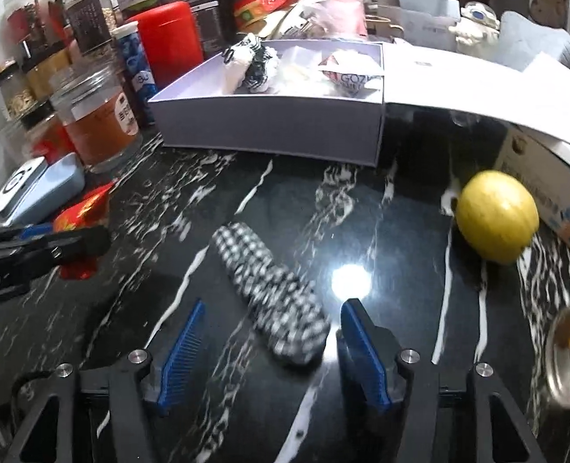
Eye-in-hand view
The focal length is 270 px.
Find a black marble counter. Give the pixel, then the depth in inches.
(389, 282), 6 inches
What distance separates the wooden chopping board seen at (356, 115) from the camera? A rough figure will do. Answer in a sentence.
I can't tell, because I don't see any wooden chopping board.
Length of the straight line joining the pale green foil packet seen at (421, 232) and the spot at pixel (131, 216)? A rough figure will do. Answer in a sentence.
There isn't a pale green foil packet in this view.
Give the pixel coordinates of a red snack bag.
(80, 225)
